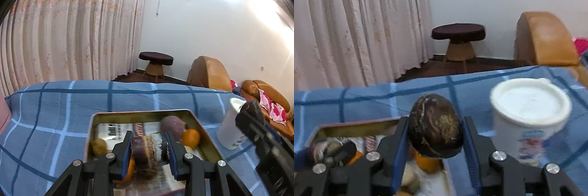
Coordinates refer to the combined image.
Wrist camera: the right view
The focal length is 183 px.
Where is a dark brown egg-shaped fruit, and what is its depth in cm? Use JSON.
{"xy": [436, 125], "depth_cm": 10.2}
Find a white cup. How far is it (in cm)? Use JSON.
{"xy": [528, 119], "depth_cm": 15.8}
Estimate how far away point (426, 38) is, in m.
2.451
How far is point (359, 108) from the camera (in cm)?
30.5
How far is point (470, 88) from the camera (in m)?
0.309
